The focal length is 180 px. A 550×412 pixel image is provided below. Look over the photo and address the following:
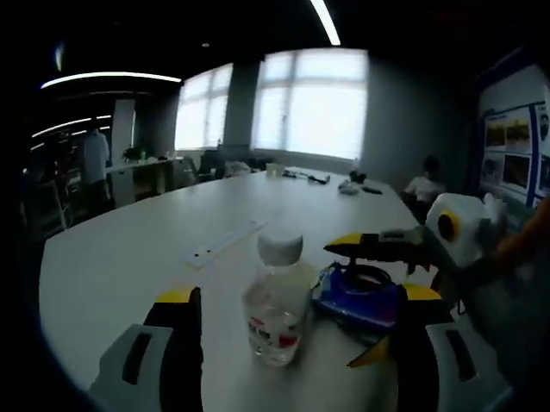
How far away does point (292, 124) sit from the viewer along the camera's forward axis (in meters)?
2.52

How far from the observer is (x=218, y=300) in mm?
262

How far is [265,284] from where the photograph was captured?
4.88 inches

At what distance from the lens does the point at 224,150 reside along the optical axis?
239.9cm

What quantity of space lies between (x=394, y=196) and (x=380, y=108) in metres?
1.54

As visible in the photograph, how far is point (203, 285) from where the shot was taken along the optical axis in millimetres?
289

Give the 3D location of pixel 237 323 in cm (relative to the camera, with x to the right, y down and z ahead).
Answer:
(-5.9, 16.9, 22.2)

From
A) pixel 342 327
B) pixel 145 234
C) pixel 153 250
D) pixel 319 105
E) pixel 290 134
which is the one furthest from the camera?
pixel 290 134

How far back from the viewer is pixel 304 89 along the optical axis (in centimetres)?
228.9

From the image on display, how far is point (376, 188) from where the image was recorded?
133.5 centimetres

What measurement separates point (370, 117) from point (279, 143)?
1386 millimetres

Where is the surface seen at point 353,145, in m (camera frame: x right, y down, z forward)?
(1.035, -0.832, 2.211)

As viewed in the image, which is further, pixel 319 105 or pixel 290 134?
pixel 290 134

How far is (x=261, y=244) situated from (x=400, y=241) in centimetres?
15.8

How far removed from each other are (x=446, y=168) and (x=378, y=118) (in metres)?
1.17

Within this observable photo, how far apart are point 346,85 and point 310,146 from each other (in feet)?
3.48

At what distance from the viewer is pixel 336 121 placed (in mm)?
2223

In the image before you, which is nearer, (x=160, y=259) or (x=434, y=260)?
(x=434, y=260)

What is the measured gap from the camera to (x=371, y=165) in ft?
6.99

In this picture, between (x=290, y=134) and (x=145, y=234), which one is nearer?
(x=145, y=234)

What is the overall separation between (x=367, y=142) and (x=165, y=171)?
10.889 feet

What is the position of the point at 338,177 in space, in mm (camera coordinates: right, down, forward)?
(617, -287, 1700)

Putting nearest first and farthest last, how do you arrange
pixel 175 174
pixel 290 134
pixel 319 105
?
pixel 319 105, pixel 290 134, pixel 175 174
